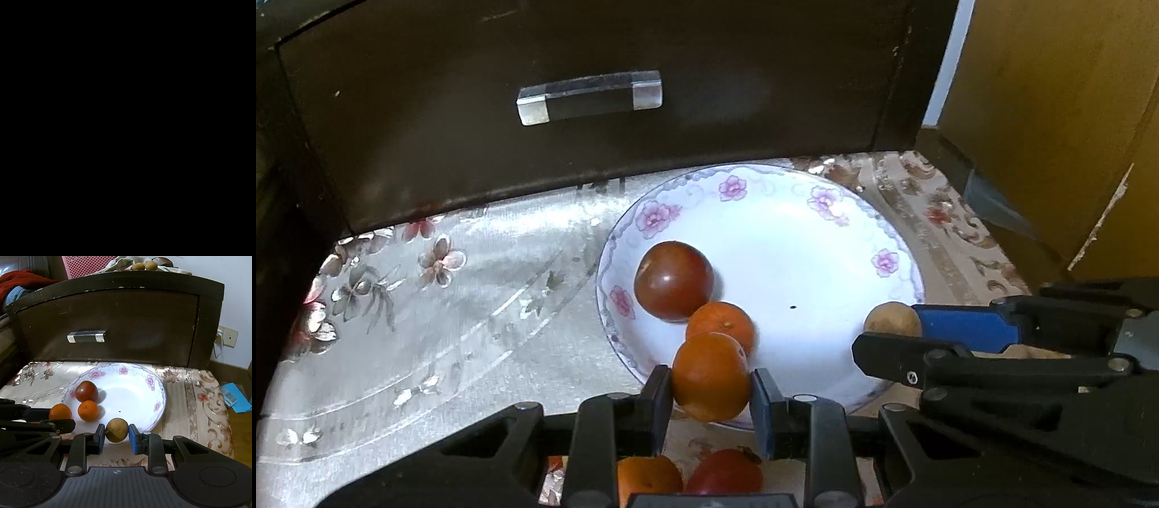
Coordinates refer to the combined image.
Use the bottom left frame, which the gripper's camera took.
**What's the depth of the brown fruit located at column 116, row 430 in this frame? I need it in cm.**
13 centimetres.

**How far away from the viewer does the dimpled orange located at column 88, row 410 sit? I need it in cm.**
22 centimetres.

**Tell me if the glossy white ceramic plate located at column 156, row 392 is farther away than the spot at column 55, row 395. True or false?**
False.

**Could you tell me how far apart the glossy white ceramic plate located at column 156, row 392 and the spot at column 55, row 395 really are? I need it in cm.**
21 centimetres.

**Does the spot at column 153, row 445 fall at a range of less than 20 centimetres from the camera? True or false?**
True.

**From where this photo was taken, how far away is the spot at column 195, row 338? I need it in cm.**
25 centimetres.

